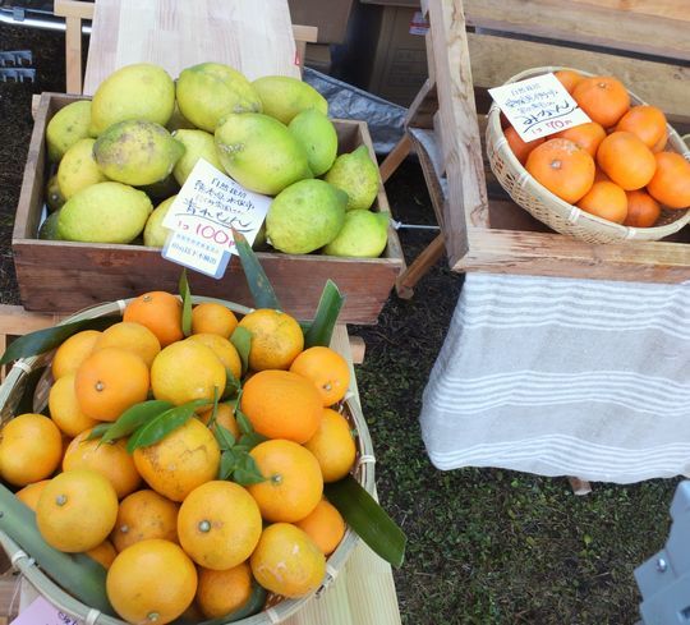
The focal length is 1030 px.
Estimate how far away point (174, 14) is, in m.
1.317
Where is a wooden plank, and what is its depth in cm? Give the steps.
Pixel: (73, 54)
Edge pixels: (73, 17), (74, 92)
Size in pixels = √((74 - 73)² + (92 - 17)²) = 75 px
Actual size ≈ 10.8 cm
Depth = focal length · actual size / size in pixels = 1030 · 10.8 / 75 = 148.3 cm
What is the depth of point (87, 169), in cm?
95.9
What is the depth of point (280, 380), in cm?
81.1
